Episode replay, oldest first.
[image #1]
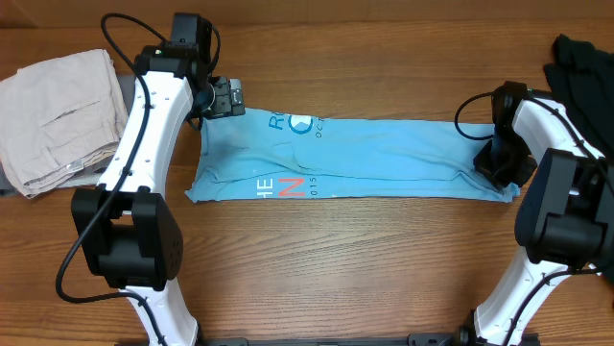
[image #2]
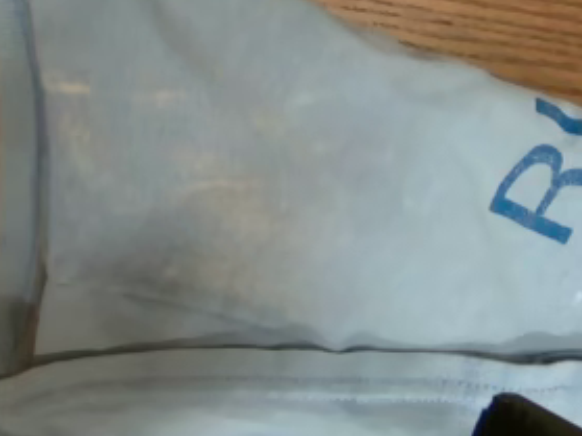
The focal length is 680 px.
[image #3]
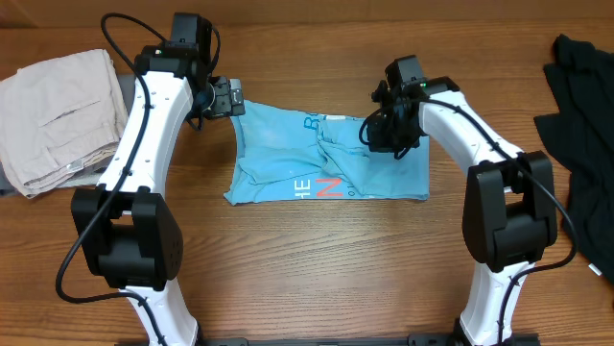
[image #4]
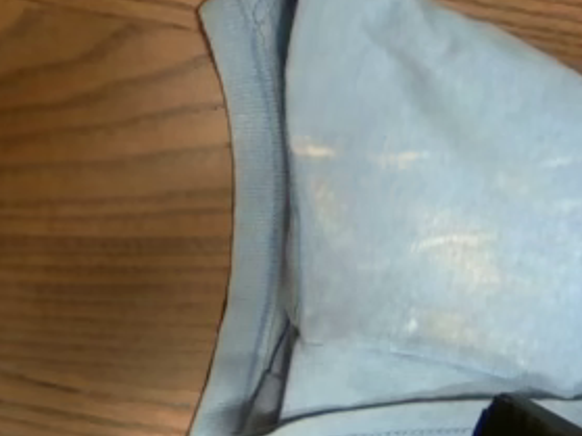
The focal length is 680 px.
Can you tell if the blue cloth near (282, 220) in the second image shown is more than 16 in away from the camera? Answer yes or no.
No
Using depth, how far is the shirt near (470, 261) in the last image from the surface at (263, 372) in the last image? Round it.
Looks like 3 in.
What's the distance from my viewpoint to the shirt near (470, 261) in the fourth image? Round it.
About 9 in.
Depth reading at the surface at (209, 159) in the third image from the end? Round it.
The camera is 9 in from the surface at (209, 159) in the third image from the end.
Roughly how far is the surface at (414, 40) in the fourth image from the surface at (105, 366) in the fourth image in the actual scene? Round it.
About 6 in, straight-line.
